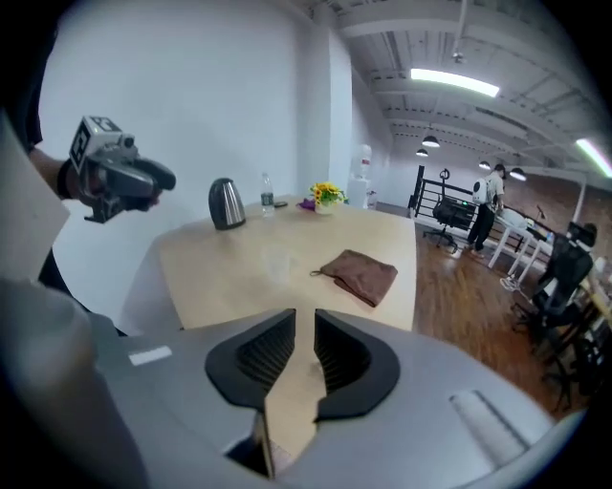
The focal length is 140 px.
extra depth of the point at column 250, row 184 over the point at column 240, row 134	19.8 centimetres
farthest of the point at column 413, row 222 and the point at column 436, row 230	the point at column 436, row 230
viewer distance to the point at column 265, row 194	68.5 centimetres
Distance (the point at column 434, row 172, the point at column 302, row 246)	606.0 centimetres
